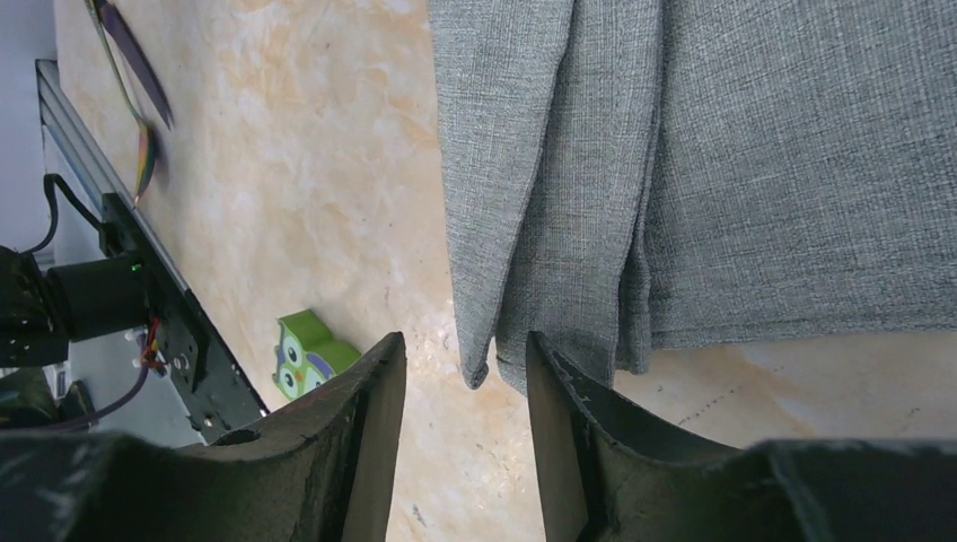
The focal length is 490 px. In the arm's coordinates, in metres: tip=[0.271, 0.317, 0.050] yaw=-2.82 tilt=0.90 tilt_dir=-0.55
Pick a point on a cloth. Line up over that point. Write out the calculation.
Cloth: pixel (699, 164)
Spot straight below the gripper: (483, 334)
Error right in the image: about 0.053 m
Error up in the image: about 0.054 m
Image right, in the arm's axes = (cos(yaw), sin(yaw)) = (cos(-2.82), sin(-2.82)) = (-0.949, -0.316)
Image up, in the arm's axes = (-sin(yaw), cos(yaw)) = (0.316, -0.949)
Move = error right * image right + error up * image up = 0.053 * (-0.949, -0.316) + 0.054 * (0.316, -0.949) = (-0.033, -0.068) m
Goal = tip + move = (0.271, 0.317) + (-0.033, -0.068) = (0.238, 0.249) m
Length of the move = sqrt((-0.033)^2 + (-0.068)^2) = 0.076 m
Already lined up (within 0.02 m)? 0.076 >= 0.02, so no
